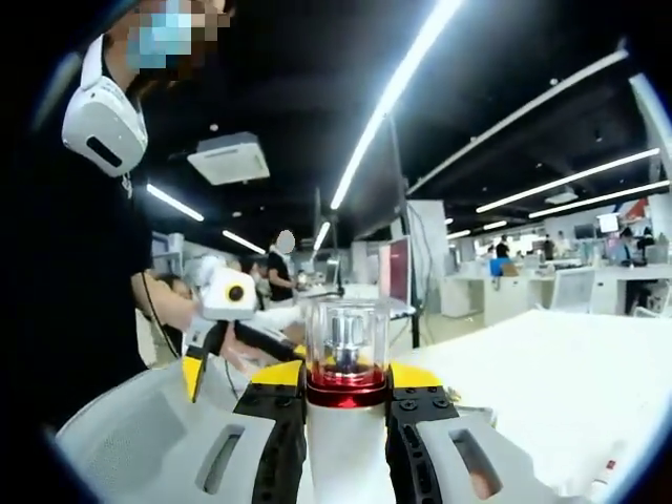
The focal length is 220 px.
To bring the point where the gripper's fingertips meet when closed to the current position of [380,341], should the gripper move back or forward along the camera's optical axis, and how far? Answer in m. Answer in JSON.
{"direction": "back", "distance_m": 0.037}

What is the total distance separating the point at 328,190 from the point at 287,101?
97.71 inches

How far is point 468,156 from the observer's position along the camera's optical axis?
3083 millimetres

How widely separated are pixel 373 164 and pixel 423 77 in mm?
1891

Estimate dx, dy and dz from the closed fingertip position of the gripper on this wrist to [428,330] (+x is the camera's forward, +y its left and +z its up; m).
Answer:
(3.089, -1.249, -1.025)

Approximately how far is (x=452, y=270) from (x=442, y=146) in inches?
94.06

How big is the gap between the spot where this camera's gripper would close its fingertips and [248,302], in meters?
0.204

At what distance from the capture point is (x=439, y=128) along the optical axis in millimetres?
2505

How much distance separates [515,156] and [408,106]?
234.0 centimetres

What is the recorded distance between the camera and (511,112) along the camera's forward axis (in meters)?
1.830

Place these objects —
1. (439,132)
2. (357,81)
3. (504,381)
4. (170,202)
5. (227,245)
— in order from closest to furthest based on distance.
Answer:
(504,381), (357,81), (439,132), (170,202), (227,245)

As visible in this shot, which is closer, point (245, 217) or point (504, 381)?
point (504, 381)

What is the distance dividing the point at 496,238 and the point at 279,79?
5553 millimetres

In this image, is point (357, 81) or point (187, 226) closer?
point (357, 81)

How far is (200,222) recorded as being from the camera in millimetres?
4870

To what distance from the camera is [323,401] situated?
0.083m

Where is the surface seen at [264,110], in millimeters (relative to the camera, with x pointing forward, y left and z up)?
(1943, 952, 1697)

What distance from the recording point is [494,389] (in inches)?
13.34

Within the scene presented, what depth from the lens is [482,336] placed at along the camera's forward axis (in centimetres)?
67.3

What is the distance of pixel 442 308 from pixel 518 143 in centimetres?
320.6

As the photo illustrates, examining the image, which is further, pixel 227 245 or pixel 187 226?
pixel 227 245

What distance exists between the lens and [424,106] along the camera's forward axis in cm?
208.8

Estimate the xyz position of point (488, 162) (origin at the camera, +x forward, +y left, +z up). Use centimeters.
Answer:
(314.0, -253.2, 179.7)

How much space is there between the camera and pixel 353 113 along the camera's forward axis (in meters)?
2.243

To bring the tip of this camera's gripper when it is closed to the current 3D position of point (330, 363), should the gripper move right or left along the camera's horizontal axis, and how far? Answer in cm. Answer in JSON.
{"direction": "left", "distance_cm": 1.9}

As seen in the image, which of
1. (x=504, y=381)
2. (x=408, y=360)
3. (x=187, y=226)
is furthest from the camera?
(x=187, y=226)

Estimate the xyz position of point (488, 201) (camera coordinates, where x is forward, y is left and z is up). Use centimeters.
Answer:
(467.0, -354.4, 153.1)
